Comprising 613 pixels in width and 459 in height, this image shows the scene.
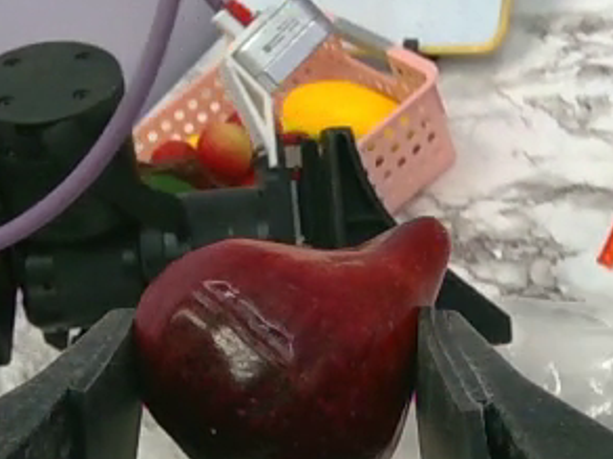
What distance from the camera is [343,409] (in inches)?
4.89

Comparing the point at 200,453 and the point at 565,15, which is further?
the point at 565,15

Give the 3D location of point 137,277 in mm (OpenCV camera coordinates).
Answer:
(-70, 20, 344)

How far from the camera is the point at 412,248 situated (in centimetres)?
16.7

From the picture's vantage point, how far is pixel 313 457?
0.406ft

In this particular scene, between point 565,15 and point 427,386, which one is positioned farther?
point 565,15

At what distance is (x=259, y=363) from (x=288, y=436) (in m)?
0.012

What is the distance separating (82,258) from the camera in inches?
13.34

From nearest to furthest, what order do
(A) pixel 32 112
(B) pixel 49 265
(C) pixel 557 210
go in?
(A) pixel 32 112 → (B) pixel 49 265 → (C) pixel 557 210

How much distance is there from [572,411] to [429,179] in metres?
0.540

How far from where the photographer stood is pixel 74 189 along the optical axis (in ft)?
0.974

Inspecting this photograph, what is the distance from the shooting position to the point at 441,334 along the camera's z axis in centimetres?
12.5

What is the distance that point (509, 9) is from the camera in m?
0.664

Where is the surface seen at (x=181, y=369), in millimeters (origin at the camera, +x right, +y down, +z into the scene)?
(-19, 21, 125)

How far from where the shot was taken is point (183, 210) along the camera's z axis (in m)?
0.351

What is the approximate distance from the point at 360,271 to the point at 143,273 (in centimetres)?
21.7

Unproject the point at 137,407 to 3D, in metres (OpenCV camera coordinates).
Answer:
(-0.026, 0.028, 0.131)

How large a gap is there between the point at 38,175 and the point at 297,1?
5.21 inches

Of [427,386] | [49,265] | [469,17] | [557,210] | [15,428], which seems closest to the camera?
[15,428]

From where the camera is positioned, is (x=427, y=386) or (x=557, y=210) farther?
(x=557, y=210)

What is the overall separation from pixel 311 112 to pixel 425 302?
0.516 metres

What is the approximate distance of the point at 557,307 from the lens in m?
0.516
